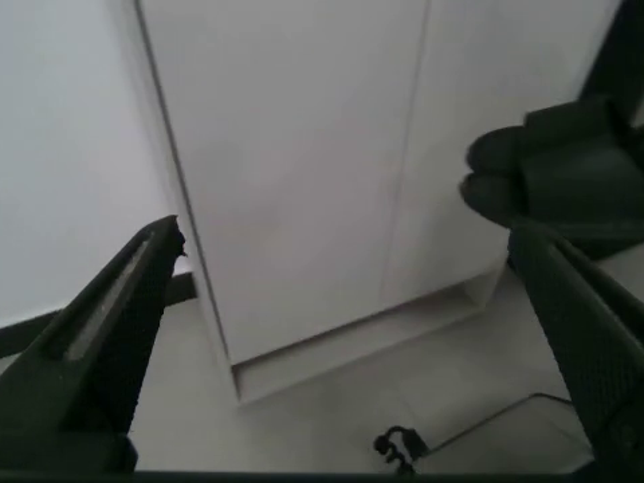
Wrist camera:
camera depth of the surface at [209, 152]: 36.0 cm
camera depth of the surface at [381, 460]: 64.5 cm
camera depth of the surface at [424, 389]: 72.6 cm
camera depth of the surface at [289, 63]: 34.5 cm
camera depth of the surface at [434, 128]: 46.3 cm
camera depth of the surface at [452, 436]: 66.7 cm
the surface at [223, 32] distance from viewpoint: 30.7 cm
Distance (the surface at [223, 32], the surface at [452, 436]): 63.3 cm
